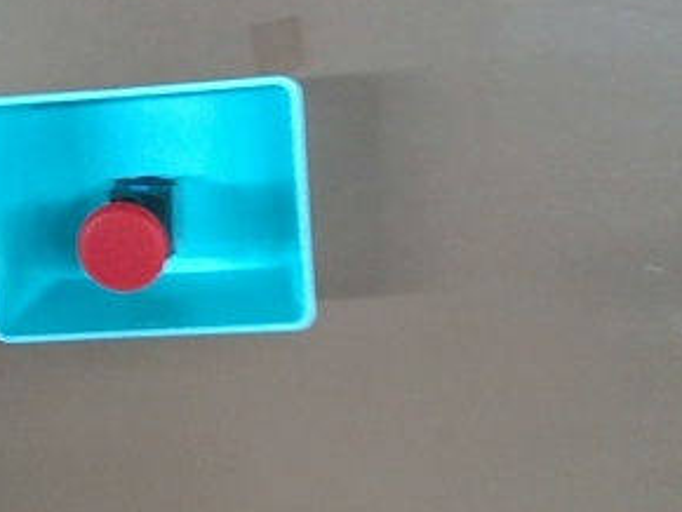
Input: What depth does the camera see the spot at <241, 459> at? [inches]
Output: 19.3 in or so.
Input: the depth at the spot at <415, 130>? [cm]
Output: Somewhere near 44.8 cm.
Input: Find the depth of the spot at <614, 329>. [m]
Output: The depth is 0.478 m.
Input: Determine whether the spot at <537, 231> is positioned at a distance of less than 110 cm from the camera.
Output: yes
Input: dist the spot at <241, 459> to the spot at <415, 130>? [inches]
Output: Looks like 7.7 in.
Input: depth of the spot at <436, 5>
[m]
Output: About 0.433 m.
